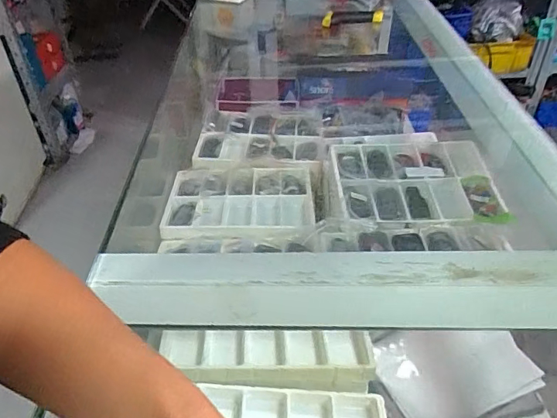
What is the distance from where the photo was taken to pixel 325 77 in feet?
5.419

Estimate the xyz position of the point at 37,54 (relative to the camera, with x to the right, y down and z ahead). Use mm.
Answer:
(-1146, -734, 2106)

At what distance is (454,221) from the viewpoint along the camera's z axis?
690 mm

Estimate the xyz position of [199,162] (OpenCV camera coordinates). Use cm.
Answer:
(-14.7, -8.7, 84.6)

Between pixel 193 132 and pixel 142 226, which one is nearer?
pixel 142 226

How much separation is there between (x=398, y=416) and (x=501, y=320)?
0.925 ft

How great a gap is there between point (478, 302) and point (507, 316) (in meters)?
0.024

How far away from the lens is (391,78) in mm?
1919

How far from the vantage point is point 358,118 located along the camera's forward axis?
110.3 centimetres

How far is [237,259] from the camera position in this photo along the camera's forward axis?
470 millimetres

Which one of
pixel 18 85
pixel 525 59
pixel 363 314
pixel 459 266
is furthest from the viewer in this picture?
pixel 525 59

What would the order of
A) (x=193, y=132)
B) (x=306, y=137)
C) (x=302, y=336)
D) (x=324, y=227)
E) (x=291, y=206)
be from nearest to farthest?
1. (x=302, y=336)
2. (x=324, y=227)
3. (x=291, y=206)
4. (x=306, y=137)
5. (x=193, y=132)

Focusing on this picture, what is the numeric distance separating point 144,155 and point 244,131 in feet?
0.667

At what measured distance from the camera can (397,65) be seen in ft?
6.373

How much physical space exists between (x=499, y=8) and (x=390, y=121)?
1.239 meters

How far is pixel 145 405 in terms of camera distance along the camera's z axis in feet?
0.696

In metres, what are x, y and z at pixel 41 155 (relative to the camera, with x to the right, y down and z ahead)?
(-1.066, -0.242, 1.998)

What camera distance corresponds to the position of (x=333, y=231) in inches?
27.08

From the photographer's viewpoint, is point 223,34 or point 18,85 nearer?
point 223,34

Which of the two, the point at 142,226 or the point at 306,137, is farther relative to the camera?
the point at 306,137

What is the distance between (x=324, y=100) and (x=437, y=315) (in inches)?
33.39

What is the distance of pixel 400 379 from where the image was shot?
2.207 ft

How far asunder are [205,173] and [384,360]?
0.426 m
